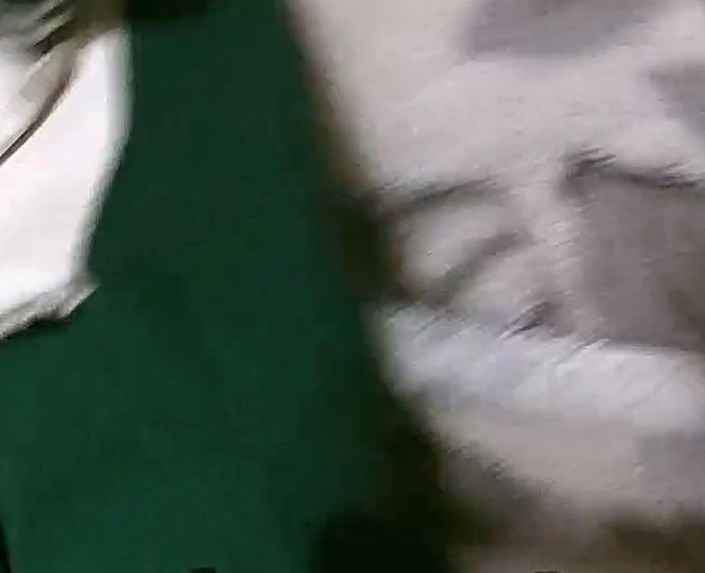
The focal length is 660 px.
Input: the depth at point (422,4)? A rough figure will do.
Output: around 0.13 m
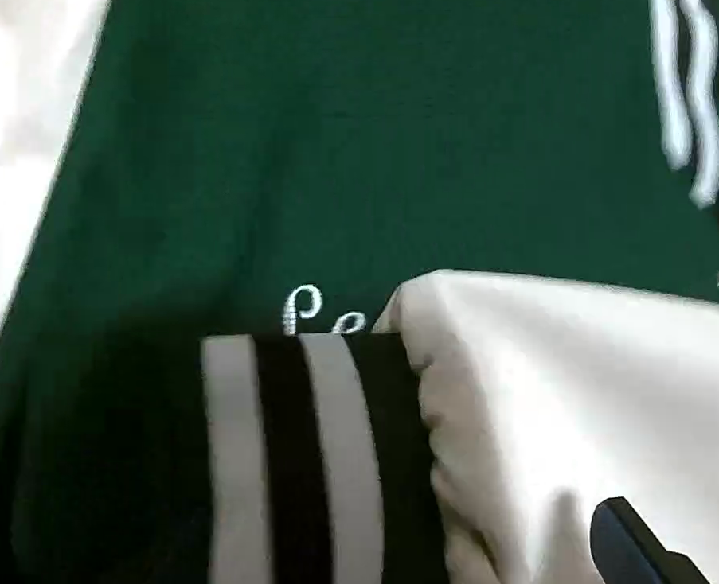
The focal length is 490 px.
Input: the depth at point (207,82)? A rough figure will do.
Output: around 0.12 m
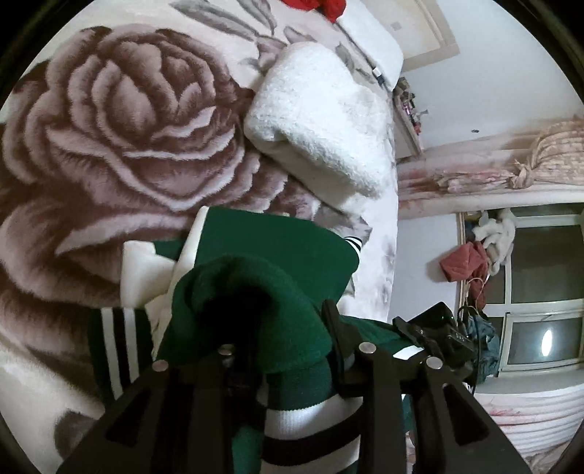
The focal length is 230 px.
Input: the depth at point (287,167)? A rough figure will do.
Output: around 0.31 m
